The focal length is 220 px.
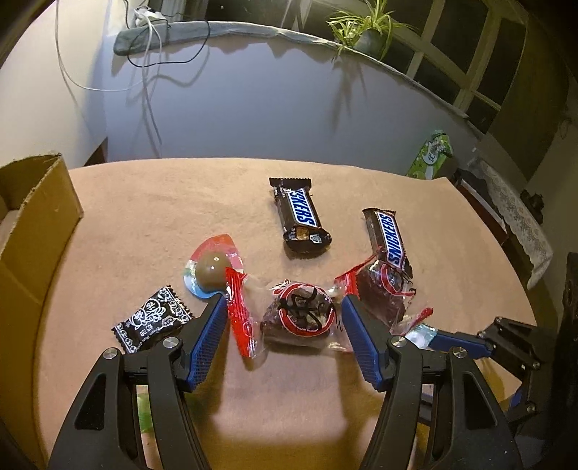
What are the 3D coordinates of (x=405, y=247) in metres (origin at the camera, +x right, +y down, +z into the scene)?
(0.125, 0.009, 0.207)

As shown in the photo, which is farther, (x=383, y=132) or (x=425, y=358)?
(x=383, y=132)

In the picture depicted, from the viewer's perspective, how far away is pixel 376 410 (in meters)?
0.104

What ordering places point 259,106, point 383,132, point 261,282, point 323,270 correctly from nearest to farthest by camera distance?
point 261,282 → point 323,270 → point 259,106 → point 383,132

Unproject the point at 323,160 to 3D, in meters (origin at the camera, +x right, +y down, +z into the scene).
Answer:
(0.128, -0.268, 0.717)

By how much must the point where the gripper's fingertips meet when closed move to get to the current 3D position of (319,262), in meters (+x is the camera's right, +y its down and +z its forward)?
(0.027, -0.017, 0.043)

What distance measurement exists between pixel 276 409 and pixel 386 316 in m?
0.095

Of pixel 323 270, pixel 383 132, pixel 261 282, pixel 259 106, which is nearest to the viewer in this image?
pixel 261 282

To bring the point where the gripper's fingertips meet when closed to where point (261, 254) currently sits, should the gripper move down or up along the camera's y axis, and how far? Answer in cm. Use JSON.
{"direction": "up", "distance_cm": 2.4}

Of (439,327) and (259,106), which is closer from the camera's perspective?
(439,327)

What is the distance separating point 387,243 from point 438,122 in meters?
0.836

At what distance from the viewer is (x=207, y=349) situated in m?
0.081

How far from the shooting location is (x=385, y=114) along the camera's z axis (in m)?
0.606

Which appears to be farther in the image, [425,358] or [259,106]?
[259,106]

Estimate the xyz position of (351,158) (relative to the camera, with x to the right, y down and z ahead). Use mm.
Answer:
(234, -287, 731)

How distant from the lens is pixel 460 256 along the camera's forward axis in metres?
0.225

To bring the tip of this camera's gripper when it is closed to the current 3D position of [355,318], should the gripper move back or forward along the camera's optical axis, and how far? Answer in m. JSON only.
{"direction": "back", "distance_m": 0.035}

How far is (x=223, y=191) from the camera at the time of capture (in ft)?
0.647

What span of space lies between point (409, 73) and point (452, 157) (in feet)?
3.223

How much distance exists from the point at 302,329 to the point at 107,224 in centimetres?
17.3

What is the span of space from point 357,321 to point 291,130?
2.074ft

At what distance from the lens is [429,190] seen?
32.2 cm

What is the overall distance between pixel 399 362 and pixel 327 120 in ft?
2.238

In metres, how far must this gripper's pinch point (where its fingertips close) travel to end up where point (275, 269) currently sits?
0.032

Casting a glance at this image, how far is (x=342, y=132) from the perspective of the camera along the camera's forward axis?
0.644m

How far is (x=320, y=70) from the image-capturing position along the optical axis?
475 millimetres

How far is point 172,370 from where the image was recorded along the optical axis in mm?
59
